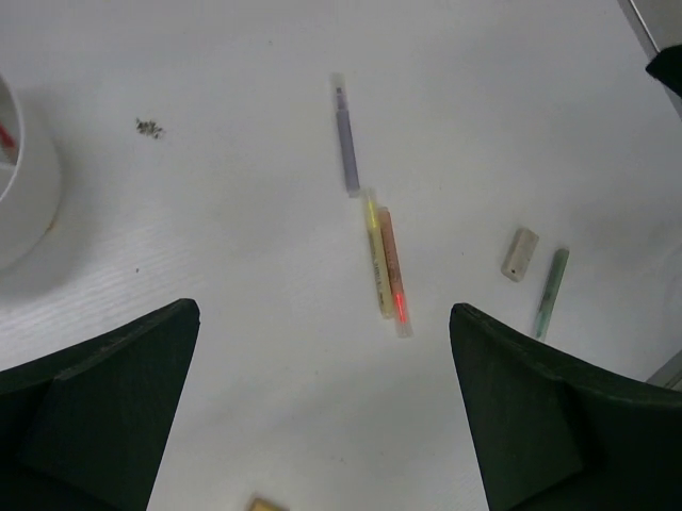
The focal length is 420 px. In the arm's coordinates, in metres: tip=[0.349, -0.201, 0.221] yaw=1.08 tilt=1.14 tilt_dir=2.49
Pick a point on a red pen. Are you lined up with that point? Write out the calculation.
Red pen: at (401, 314)
Going straight down, the gripper lands at: (250, 337)
Error right in the picture ≈ 0.130 m
Error up in the picture ≈ 0.023 m
Picture right, in the arm's axes = (cos(yaw), sin(yaw)) = (cos(1.08), sin(1.08)) = (0.471, 0.882)
Picture up, in the arm's axes = (-sin(yaw), cos(yaw)) = (-0.882, 0.471)
Move = error right * picture right + error up * picture up = 0.130 * (0.471, 0.882) + 0.023 * (-0.882, 0.471) = (0.041, 0.125) m
New position = tip + move = (0.349, -0.201) + (0.041, 0.125) = (0.390, -0.076) m
Distance to move = sqrt(0.041^2 + 0.125^2) = 0.132 m
Lined up (within 0.02 m)? 0.132 >= 0.02, so no
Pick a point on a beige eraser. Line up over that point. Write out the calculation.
Beige eraser: at (524, 244)
Going straight down, the gripper lands at: (250, 337)
Error right in the picture ≈ 0.268 m
Error up in the picture ≈ 0.098 m
Picture right, in the arm's axes = (cos(yaw), sin(yaw)) = (cos(1.08), sin(1.08)) = (0.471, 0.882)
Picture up, in the arm's axes = (-sin(yaw), cos(yaw)) = (-0.882, 0.471)
Move = error right * picture right + error up * picture up = 0.268 * (0.471, 0.882) + 0.098 * (-0.882, 0.471) = (0.040, 0.283) m
New position = tip + move = (0.349, -0.201) + (0.040, 0.283) = (0.389, 0.082) m
Distance to move = sqrt(0.040^2 + 0.283^2) = 0.286 m
Lined up to begin with (within 0.02 m)? 0.286 >= 0.02, so no
